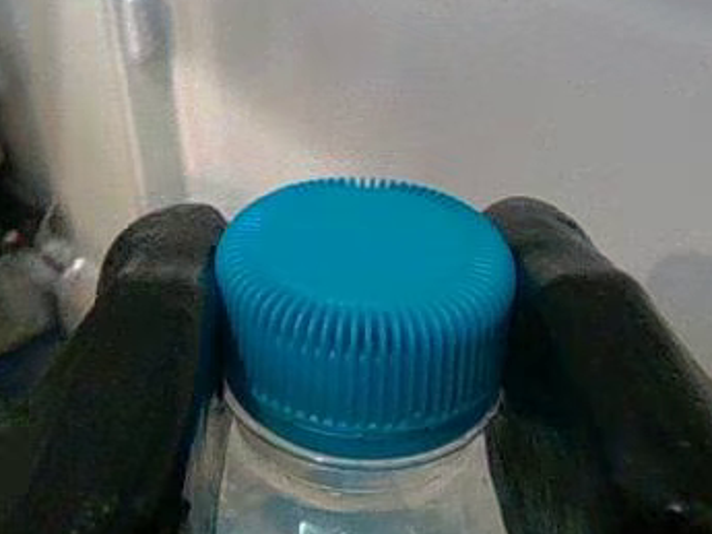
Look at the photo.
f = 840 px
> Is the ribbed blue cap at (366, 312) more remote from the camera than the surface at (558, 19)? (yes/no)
no
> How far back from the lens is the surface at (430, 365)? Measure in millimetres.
about 73 millimetres
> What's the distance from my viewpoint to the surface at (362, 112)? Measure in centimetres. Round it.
about 27 centimetres
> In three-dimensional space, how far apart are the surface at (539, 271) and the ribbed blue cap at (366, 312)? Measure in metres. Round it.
about 0.02 metres
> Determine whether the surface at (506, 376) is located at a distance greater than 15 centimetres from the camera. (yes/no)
no
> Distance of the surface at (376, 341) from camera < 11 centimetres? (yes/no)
yes
